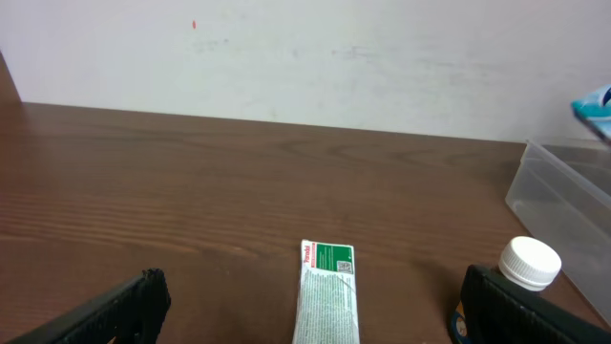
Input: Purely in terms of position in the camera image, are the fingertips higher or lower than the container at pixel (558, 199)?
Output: lower
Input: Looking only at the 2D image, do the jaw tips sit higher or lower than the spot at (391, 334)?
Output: higher
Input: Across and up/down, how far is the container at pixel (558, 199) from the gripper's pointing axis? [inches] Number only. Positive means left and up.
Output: [-11.1, -4.2]
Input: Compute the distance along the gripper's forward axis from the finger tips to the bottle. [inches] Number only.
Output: 3.0
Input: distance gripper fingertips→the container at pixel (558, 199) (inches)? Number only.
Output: 14.9
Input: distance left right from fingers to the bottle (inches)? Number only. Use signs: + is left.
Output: -5.5
